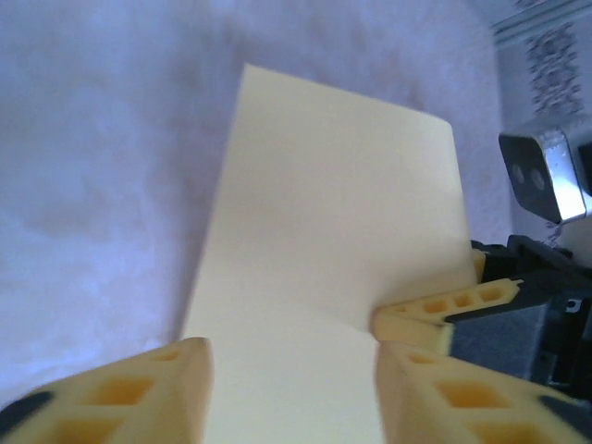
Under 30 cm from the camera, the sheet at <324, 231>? Yes
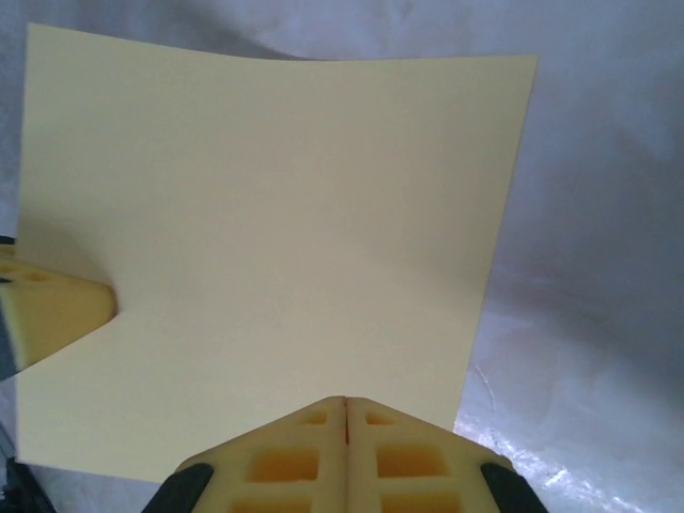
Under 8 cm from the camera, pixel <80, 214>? No
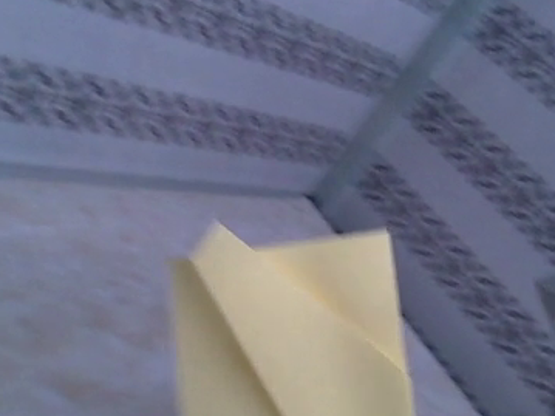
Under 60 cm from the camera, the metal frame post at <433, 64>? No
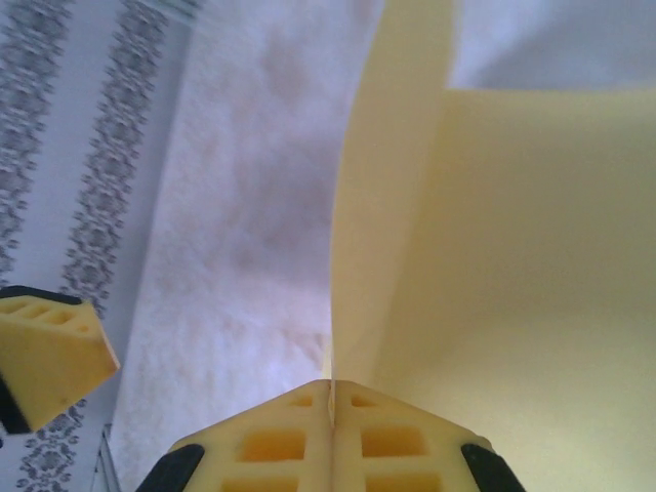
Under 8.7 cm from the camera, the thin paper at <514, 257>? No
